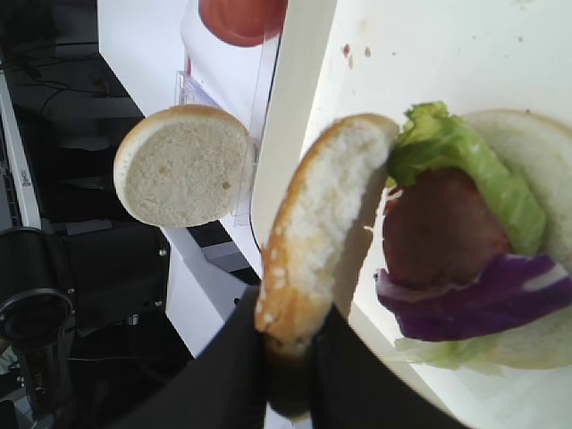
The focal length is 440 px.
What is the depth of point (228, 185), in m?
0.309
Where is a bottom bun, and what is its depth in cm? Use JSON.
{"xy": [536, 171], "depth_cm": 13.8}
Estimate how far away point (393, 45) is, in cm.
19.7
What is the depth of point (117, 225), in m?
0.452
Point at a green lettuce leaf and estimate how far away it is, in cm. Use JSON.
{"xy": [465, 161], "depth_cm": 13.1}
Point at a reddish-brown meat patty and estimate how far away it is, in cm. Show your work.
Position in the image: (437, 234)
Endpoints: (408, 187), (464, 285)
Size in pixels = √((464 - 408)² + (285 - 187)²) = 113 px
Physical size ≈ 4.2 cm
Distance from the camera = focal length × physical size / size in pixels = 440 × 4.2 / 113 = 16.4 cm
